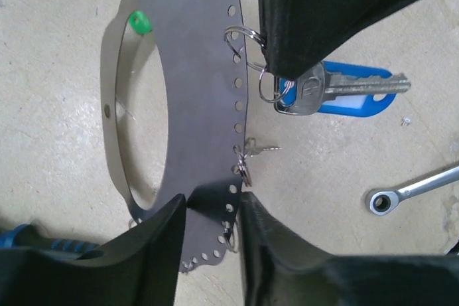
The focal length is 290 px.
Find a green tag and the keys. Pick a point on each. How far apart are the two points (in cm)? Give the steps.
Green tag: pixel (138, 21), depth ≈ 18.0 cm
Keys: pixel (337, 87), depth ≈ 10.8 cm
Gap in the image plane ≈ 11.5 cm
Depth gap = 18.0 - 10.8 = 7.2 cm
Distance = √(gap in the image plane² + depth gap²) = √(11.5² + 7.2²) = 13.6 cm
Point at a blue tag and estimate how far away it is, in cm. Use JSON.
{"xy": [369, 108], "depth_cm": 12.1}
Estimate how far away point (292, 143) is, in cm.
20.5
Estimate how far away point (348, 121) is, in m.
0.205
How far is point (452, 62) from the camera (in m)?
0.203
